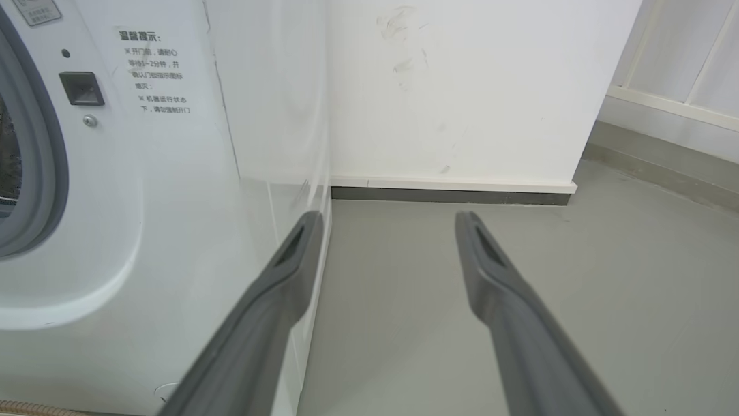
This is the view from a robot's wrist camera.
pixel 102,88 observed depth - 22.1 cm
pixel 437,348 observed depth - 60.3 cm
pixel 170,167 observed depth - 23.2 cm
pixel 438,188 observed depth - 92.8 cm
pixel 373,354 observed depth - 59.4 cm
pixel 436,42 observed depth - 74.2 cm
